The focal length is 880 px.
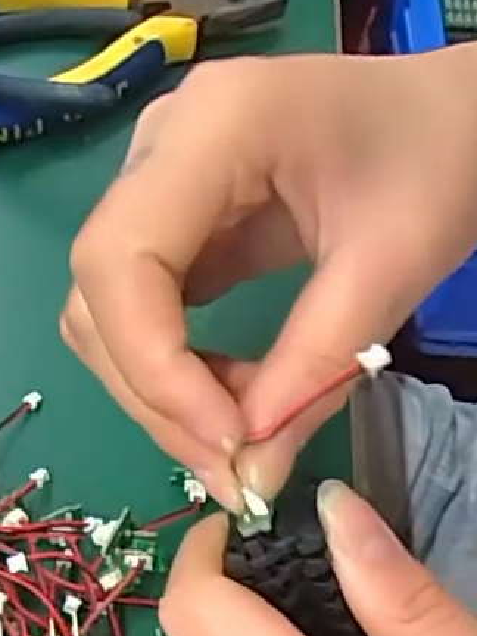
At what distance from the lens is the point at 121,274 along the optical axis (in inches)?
6.27

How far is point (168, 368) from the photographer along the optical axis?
16.1 centimetres

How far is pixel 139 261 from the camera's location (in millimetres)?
159

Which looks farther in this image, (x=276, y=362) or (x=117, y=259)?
(x=276, y=362)

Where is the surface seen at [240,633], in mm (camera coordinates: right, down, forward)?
(0, 62, 169)

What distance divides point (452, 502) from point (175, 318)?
297mm

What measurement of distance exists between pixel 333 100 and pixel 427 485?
28.6 centimetres

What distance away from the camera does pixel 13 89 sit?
29.6cm

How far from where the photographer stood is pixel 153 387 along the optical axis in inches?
6.33

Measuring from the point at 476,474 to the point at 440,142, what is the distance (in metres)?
0.244

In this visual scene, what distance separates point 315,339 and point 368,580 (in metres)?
0.050

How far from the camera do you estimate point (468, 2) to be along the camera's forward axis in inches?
32.07

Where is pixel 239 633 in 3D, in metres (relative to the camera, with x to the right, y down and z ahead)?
(0.000, 0.062, 0.169)

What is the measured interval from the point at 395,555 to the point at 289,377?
43 millimetres

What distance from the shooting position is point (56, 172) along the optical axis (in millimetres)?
328

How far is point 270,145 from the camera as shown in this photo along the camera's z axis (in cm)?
17.5

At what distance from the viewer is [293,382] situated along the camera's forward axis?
0.178 metres

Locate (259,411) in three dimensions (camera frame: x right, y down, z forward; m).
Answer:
(0.004, 0.019, 0.179)

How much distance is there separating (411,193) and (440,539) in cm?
26.7
